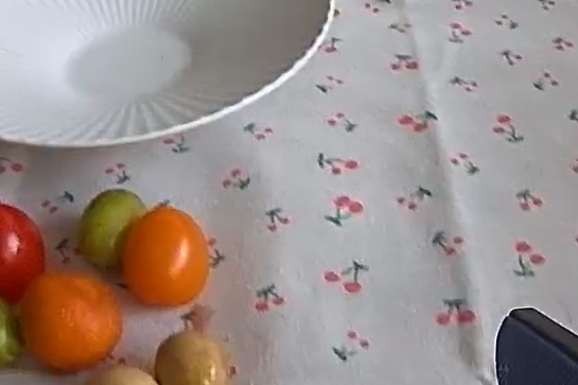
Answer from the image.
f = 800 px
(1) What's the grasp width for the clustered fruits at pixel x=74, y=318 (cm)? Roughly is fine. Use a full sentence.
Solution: For the clustered fruits at pixel x=74, y=318, the width is 4 cm.
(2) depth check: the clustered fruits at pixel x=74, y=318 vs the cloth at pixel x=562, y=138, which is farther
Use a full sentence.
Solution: Of the clustered fruits at pixel x=74, y=318 and the cloth at pixel x=562, y=138, the more distant from the viewpoint is the cloth.
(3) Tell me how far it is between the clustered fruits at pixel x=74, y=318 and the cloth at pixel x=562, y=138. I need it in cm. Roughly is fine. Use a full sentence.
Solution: The distance of the clustered fruits at pixel x=74, y=318 from the cloth at pixel x=562, y=138 is about 23 cm.
